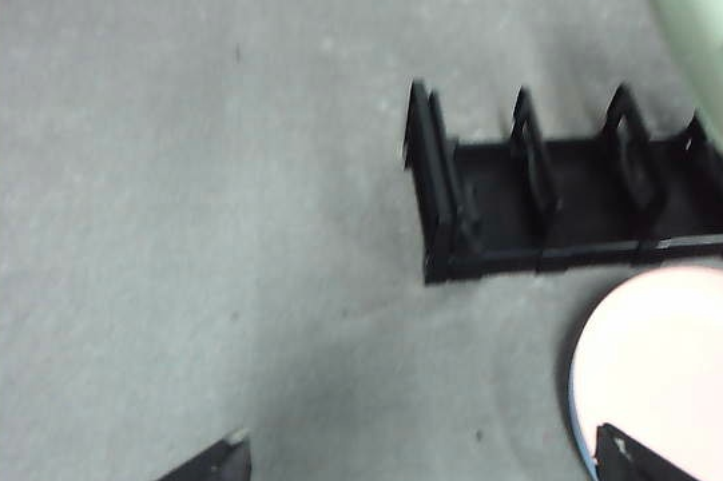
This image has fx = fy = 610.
Question: What is the Euclidean distance from the gripper fingertips to the pink plate near <722, 381>? Reply in plain English.
Answer: About 359mm.

Question: How far off is the rack near <588, 199> from the hand's fingertips? Reply in plain English.
Answer: That's about 387mm.

